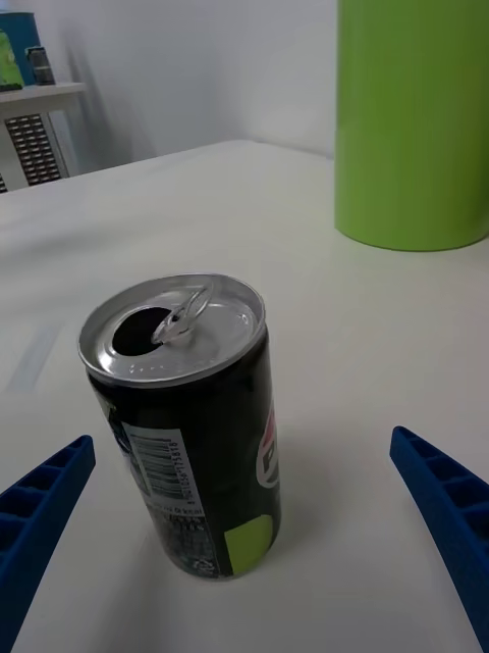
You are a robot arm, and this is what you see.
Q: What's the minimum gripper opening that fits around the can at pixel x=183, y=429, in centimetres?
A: approximately 4.9 cm
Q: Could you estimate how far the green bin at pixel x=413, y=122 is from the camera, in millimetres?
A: approximately 301 mm
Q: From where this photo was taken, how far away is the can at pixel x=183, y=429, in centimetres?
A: approximately 10.1 cm
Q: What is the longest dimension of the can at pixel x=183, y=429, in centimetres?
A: approximately 11.1 cm
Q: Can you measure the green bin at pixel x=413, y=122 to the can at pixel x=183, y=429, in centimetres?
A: approximately 30.6 cm
